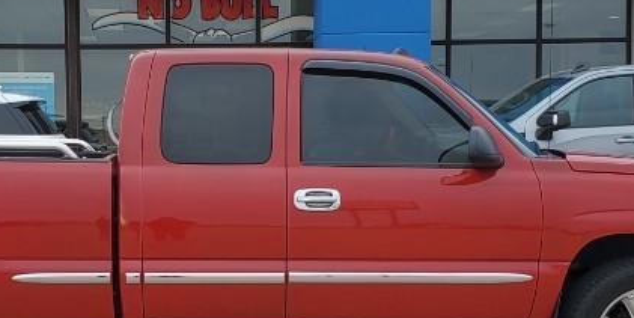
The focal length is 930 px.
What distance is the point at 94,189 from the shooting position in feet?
15.1

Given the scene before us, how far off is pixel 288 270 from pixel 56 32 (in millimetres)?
11600

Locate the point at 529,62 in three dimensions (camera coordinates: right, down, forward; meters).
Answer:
(3.55, -1.62, 15.94)

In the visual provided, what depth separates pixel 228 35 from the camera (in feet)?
50.7

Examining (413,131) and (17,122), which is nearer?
(413,131)

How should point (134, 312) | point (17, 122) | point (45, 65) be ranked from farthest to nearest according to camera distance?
point (45, 65), point (17, 122), point (134, 312)

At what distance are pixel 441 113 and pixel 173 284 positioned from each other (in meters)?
1.68

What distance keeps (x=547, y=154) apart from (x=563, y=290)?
73cm

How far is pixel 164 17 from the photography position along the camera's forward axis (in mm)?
15335

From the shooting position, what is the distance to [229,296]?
15.5 ft

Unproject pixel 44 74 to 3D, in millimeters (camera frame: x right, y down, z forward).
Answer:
(-4575, -1419, 15215)

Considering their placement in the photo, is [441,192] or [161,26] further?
[161,26]

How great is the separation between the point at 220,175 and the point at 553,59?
40.0 ft

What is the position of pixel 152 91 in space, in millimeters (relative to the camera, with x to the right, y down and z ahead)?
(-872, -360, 4862)

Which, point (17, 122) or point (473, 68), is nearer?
point (17, 122)

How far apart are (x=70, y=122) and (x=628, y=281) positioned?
1192cm

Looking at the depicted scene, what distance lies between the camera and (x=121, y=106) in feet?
16.2

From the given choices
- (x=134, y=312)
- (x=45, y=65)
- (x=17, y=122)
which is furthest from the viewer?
(x=45, y=65)

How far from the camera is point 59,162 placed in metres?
4.65

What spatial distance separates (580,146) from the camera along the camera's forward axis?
1008 centimetres

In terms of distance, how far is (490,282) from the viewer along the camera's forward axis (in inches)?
190

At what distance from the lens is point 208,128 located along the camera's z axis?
15.9 feet

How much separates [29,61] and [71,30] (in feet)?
2.92
